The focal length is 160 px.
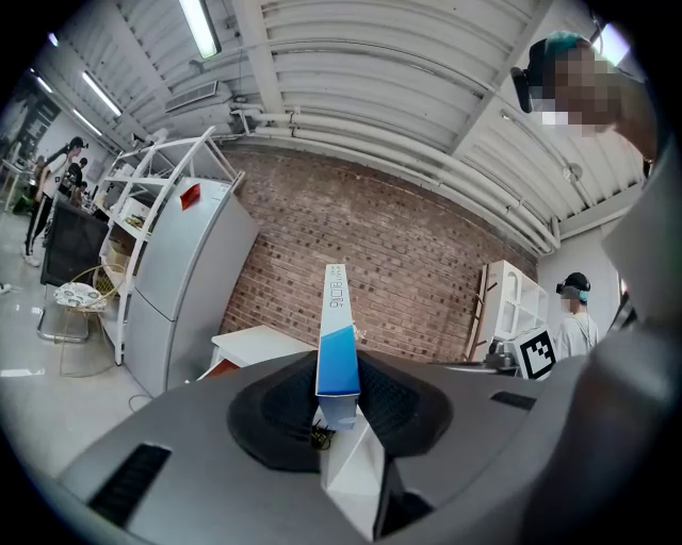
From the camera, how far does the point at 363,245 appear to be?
4.579ft

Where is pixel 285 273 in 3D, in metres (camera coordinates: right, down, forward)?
(-0.449, 0.001, 1.329)

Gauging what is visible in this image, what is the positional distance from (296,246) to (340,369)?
136.9 centimetres

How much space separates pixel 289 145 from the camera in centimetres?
162.8

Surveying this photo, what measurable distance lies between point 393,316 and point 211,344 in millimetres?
1548

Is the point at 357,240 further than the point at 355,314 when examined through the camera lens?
Yes

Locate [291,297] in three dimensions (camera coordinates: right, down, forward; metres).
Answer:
(-0.385, 0.202, 1.293)

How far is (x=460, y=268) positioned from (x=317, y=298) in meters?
1.419

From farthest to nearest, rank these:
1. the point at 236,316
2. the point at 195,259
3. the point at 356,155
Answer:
the point at 356,155 > the point at 236,316 > the point at 195,259

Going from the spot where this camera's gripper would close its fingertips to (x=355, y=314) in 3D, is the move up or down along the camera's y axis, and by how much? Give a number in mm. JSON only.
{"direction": "down", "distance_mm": 283}

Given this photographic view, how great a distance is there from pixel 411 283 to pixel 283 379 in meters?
1.444

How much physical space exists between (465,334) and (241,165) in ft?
10.086

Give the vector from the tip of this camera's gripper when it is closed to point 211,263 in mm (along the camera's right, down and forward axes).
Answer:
(-821, -115, 777)

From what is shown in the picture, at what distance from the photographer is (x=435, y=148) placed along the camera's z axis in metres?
1.374

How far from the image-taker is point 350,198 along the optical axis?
1489mm

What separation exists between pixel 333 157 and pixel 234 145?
1450 mm

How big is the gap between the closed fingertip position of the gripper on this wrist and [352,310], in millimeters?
1207

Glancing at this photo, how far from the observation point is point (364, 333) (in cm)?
125.3

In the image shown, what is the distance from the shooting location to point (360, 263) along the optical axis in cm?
136.3

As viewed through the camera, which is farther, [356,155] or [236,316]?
[356,155]

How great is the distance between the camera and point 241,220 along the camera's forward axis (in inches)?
40.91

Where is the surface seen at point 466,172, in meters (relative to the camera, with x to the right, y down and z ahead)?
(1.187, -0.933, 1.136)

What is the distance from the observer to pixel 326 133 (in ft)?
4.345

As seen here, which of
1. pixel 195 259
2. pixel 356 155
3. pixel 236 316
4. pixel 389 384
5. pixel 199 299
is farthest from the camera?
pixel 356 155

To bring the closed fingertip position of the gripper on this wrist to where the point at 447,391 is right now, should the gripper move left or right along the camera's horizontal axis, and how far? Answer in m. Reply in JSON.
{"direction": "right", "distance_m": 0.034}

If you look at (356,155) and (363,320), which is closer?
(363,320)

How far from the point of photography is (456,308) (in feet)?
4.327
